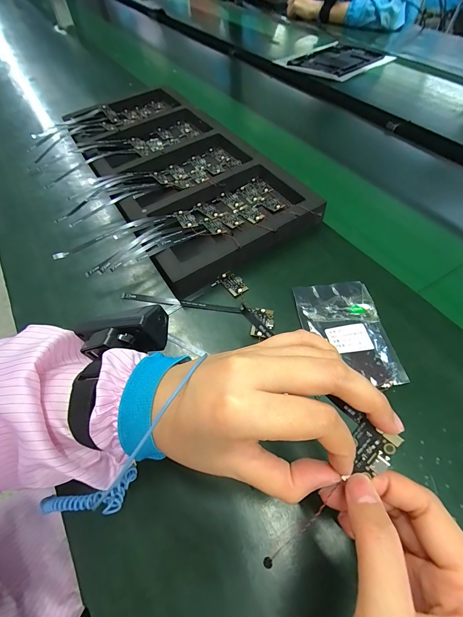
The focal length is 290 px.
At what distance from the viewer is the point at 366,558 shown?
4.90 inches

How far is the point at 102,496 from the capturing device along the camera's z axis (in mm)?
212

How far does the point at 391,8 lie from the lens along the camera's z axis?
103.7 cm

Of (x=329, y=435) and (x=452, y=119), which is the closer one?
(x=329, y=435)

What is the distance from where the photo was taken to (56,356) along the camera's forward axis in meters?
0.228

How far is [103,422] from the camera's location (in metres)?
0.173

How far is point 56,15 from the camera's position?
98.9cm

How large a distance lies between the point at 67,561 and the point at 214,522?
0.211 m

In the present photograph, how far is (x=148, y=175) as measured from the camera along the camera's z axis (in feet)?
1.472

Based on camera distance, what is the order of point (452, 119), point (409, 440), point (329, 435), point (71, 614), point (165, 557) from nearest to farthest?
point (329, 435) < point (165, 557) < point (409, 440) < point (71, 614) < point (452, 119)

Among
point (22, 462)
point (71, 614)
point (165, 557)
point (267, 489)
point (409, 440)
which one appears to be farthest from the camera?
point (71, 614)

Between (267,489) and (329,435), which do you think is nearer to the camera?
(329,435)

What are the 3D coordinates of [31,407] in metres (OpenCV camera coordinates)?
(-0.125, 0.062, 0.181)

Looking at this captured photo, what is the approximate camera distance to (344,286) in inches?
13.10

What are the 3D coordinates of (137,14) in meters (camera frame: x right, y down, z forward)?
(-0.353, -1.106, 1.093)

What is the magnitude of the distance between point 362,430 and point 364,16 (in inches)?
59.02

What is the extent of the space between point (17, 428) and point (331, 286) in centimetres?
30.6

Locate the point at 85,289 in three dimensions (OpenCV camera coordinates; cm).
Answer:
(-18.0, -2.4, 35.8)

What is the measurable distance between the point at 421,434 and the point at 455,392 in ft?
0.180

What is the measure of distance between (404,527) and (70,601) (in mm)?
323

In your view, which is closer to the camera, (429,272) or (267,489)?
(267,489)

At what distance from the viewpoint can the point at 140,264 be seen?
1.274 ft

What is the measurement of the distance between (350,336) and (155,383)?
20.2cm
